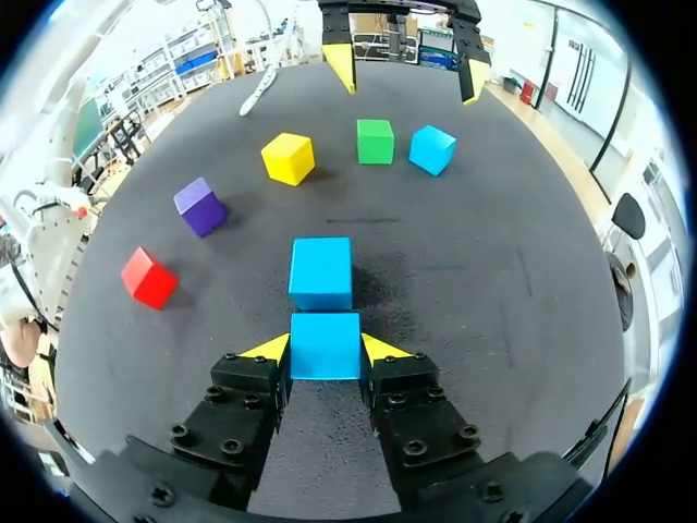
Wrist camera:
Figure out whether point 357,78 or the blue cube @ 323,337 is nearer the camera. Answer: the blue cube @ 323,337
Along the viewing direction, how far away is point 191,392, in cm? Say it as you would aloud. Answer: ten centimetres
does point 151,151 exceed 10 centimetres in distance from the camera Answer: yes
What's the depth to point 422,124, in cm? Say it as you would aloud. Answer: twenty-three centimetres
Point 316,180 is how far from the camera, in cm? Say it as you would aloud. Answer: eighteen centimetres
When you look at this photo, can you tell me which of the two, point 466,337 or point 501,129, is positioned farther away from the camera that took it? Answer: point 501,129
